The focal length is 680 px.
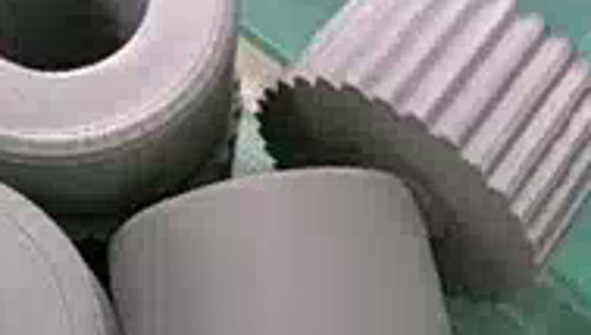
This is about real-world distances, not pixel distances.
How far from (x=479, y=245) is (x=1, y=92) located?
135 mm

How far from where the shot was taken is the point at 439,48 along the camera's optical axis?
0.572 ft

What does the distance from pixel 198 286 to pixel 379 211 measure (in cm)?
4.9

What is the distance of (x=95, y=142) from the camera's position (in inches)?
6.64

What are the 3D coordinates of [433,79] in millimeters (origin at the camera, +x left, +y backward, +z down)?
(-33, -172, -21)

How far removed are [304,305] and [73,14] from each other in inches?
5.16

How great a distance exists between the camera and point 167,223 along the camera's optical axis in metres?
0.17

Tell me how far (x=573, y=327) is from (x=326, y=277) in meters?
0.16

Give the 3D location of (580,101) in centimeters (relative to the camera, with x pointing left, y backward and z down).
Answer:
(-7.0, -17.7, -1.6)

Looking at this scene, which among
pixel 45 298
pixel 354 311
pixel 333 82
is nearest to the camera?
pixel 45 298

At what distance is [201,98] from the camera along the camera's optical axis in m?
0.18

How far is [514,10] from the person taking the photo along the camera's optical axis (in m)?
0.18

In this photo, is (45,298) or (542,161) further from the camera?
(542,161)

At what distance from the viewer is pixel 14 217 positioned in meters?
0.14

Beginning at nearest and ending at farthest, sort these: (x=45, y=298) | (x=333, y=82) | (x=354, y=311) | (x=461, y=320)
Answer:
(x=45, y=298) < (x=354, y=311) < (x=333, y=82) < (x=461, y=320)

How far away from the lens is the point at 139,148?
174 millimetres

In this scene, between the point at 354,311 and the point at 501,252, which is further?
the point at 501,252

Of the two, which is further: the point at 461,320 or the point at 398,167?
the point at 461,320

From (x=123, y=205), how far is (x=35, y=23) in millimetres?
71

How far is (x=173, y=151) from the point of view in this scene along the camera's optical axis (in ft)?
0.61

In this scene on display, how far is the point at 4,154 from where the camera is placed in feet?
0.55

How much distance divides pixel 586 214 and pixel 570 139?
0.273ft

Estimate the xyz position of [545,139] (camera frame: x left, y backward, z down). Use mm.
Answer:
(-61, -172, -6)
